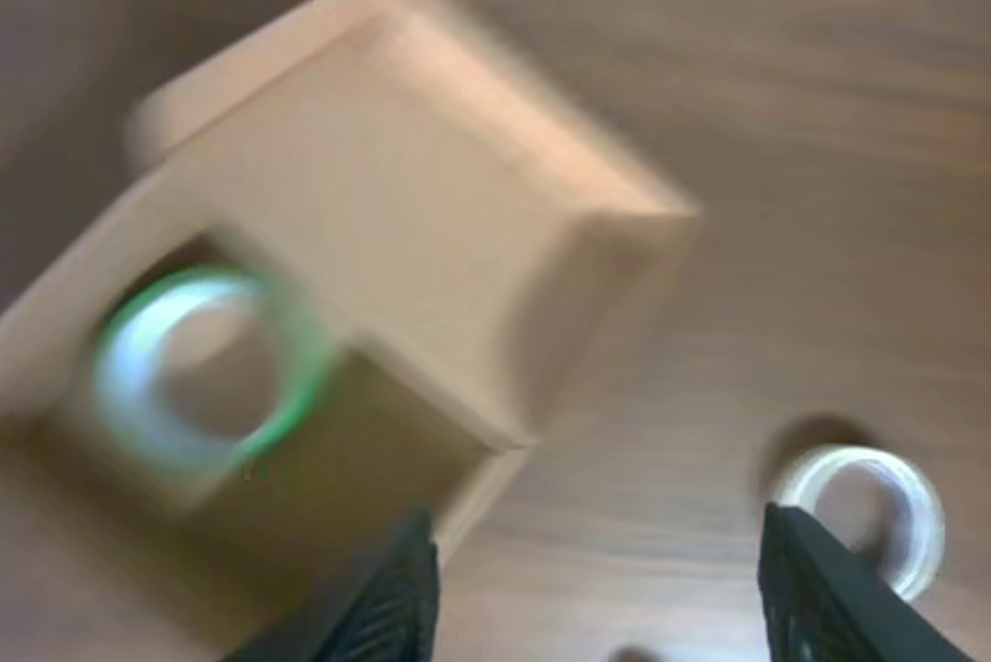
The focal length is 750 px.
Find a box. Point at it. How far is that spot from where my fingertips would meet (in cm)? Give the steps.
Where the fingertips would meet: at (600, 540), depth ≈ 9.5 cm
Box: at (369, 162), depth ≈ 43.0 cm
Forward = object depth - fingertip depth = 43.0 - 9.5 = 33.5 cm
Right of the fingertips ≈ -13.3 cm
Down from the fingertips ≈ -9.4 cm
Total distance = √(forward² + right² + down²) = √(33.5² + (-13.3)² + (-9.4)²) = 37.2 cm
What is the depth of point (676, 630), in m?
0.421
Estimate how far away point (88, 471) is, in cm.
37.5
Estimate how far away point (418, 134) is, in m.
0.438
